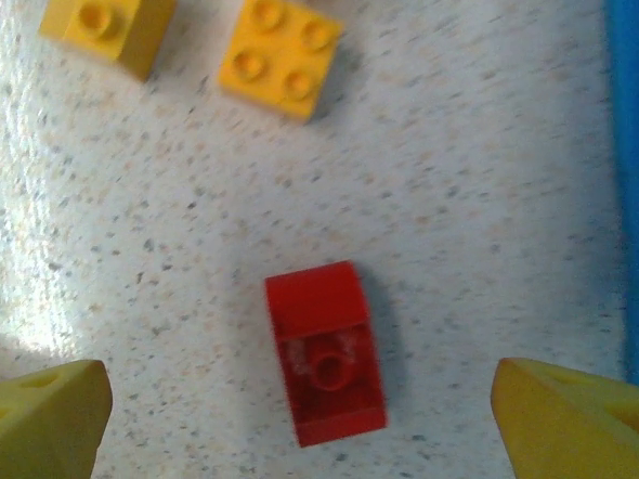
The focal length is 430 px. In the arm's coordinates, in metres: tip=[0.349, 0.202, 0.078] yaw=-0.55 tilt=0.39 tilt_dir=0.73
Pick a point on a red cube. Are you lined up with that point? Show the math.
Red cube: pixel (317, 306)
Going straight down, the gripper lands at: (283, 319)
Offset right in the picture ≈ 0.012 m
Offset up in the picture ≈ 0.004 m
Picture right, in the arm's axes = (cos(yaw), sin(yaw)) = (cos(-0.55), sin(-0.55)) = (0.853, -0.523)
Picture up, in the arm's axes = (-sin(yaw), cos(yaw)) = (0.523, 0.853)
Move = offset right * picture right + offset up * picture up = 0.012 * (0.853, -0.523) + 0.004 * (0.523, 0.853) = (0.012, -0.003) m
New position = tip + move = (0.349, 0.202) + (0.012, -0.003) = (0.361, 0.199) m
Distance to move = sqrt(0.012^2 + (-0.003)^2) = 0.012 m
Lined up (within 0.02 m)? 0.012 < 0.02, so yes
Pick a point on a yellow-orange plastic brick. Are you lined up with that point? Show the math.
Yellow-orange plastic brick: pixel (276, 64)
Going straight down, the gripper lands at: (283, 319)
Offset right in the picture ≈ 0.000 m
Offset up in the picture ≈ 0.081 m
Picture right, in the arm's axes = (cos(yaw), sin(yaw)) = (cos(-0.55), sin(-0.55)) = (0.853, -0.523)
Picture up, in the arm's axes = (-sin(yaw), cos(yaw)) = (0.523, 0.853)
Move = offset right * picture right + offset up * picture up = 0.000 * (0.853, -0.523) + 0.081 * (0.523, 0.853) = (0.042, 0.069) m
New position = tip + move = (0.349, 0.202) + (0.042, 0.069) = (0.391, 0.271) m
Distance to move = sqrt(0.042^2 + 0.069^2) = 0.081 m
Lined up (within 0.02 m)? 0.081 >= 0.02, so no
